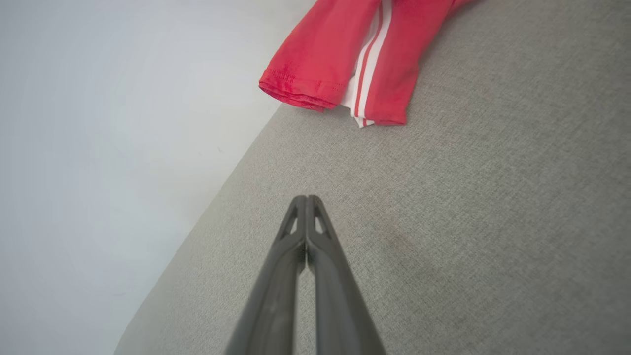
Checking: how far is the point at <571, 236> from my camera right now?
0.102 metres
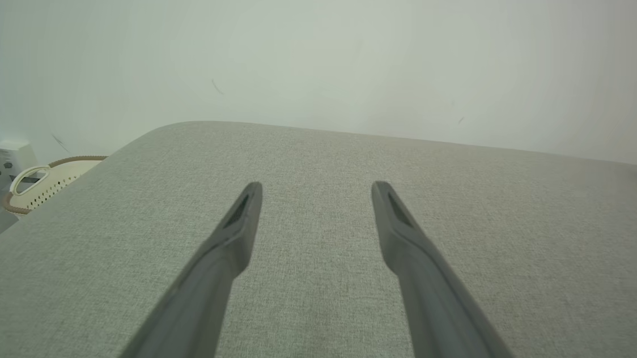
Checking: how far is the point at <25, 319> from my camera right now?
0.167 metres
